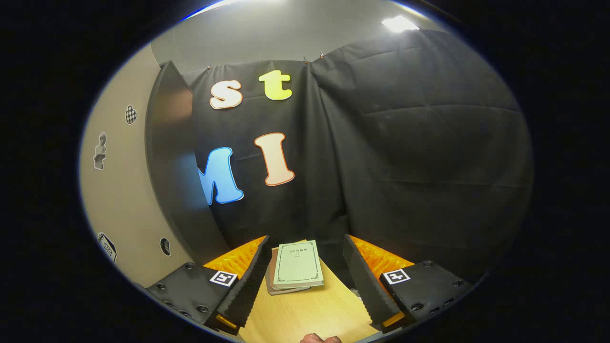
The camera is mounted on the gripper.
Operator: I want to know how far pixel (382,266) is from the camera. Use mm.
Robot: It's about 83 mm away.
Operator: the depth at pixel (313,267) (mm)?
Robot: 445 mm, roughly.
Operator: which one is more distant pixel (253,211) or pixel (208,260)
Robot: Pixel (253,211) is more distant.
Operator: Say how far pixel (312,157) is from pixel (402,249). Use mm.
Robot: Best guess: 733 mm.
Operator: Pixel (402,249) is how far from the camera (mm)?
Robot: I'd estimate 537 mm.
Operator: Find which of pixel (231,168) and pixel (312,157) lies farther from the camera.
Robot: My answer is pixel (312,157).
